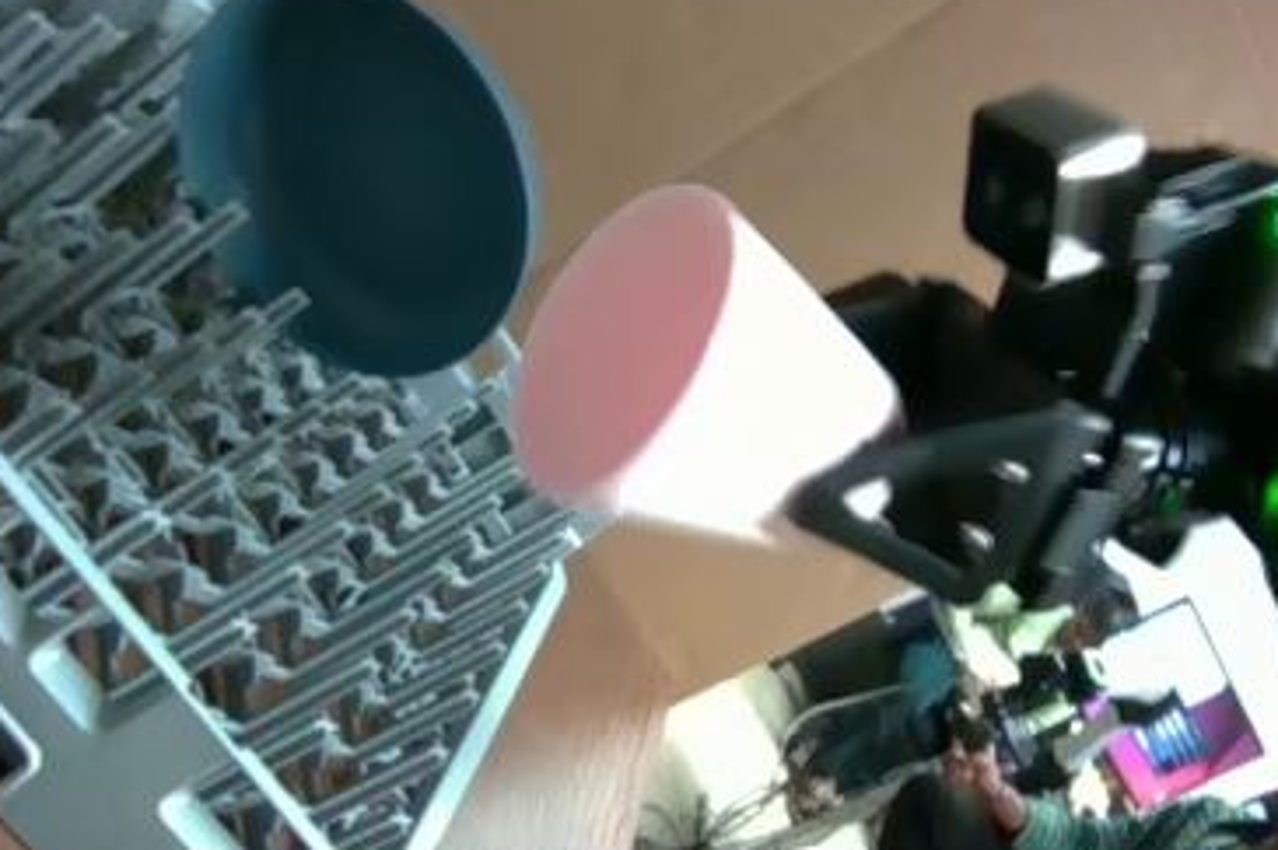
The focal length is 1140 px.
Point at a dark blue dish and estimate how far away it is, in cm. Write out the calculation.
Position in the image: (351, 127)
Endpoints: (196, 37), (514, 301)
Apparent size = √((514 − 196)² + (301 − 37)²) = 413 px
Actual size ≈ 20.0 cm
Distance from the camera = focal length × actual size ÷ apparent size = 1140 × 20.0 ÷ 413 = 55.2 cm
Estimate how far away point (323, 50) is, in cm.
56.4
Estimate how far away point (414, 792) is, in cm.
62.6
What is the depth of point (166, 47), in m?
0.62
